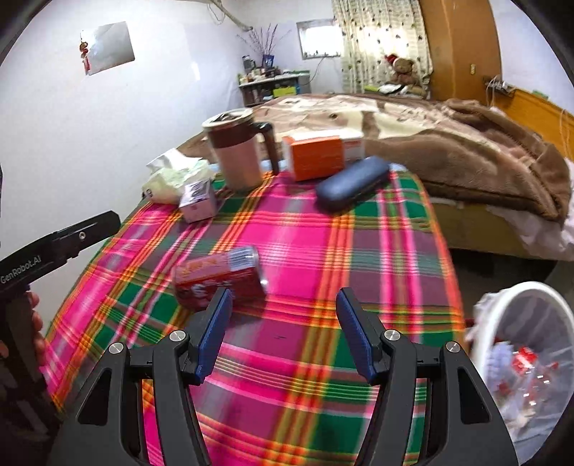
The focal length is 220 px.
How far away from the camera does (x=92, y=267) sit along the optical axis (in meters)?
0.298

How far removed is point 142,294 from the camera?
0.239 metres

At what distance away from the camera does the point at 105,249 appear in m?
0.332

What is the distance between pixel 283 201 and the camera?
33.3cm

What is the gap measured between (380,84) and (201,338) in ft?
8.959

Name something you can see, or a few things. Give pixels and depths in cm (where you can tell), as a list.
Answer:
- plaid tablecloth [305,237]: 26.7 cm
- dark blue case [353,183]: 29.7 cm
- red drink can [220,279]: 18.3 cm
- white waste bin [527,355]

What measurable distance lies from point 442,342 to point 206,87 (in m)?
2.236

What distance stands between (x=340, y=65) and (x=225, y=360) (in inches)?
109.80

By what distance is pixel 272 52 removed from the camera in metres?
1.969

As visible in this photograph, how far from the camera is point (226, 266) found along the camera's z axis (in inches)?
7.36

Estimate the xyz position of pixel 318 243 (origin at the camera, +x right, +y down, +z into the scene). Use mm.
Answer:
(43, 7, 255)

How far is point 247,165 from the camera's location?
1.150 ft

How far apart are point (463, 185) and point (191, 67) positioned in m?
2.048

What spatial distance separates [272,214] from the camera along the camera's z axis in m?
0.314

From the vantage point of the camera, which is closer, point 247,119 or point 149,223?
point 247,119

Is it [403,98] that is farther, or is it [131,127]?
[403,98]

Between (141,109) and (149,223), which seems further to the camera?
(141,109)

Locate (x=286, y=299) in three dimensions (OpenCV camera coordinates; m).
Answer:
(0.005, 0.059, 0.208)
